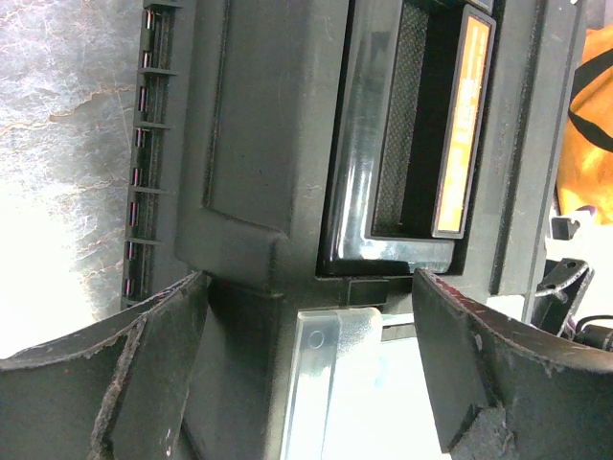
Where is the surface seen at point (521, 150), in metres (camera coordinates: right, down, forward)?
(0.097, -0.037, 0.173)

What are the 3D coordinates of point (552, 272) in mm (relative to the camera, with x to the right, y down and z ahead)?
(217, 38, 337)

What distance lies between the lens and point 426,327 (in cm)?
12.6

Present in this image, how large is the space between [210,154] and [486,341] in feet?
0.383

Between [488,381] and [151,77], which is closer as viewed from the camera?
[488,381]

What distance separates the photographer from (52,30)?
9.41 inches

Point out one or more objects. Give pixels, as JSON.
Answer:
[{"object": "clear compartment lid", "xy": [345, 383]}]

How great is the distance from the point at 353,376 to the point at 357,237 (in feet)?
0.171

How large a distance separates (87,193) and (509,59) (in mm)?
269

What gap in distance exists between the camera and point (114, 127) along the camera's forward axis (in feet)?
0.870

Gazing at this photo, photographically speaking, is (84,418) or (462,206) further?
(462,206)

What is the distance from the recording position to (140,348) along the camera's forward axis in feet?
0.300

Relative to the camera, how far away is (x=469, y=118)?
0.512 ft

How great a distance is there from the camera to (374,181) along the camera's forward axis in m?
0.137

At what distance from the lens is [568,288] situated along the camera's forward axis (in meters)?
0.327

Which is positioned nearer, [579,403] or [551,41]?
[579,403]

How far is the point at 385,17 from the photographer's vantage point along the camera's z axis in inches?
5.12

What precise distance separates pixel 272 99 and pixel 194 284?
6.9 centimetres
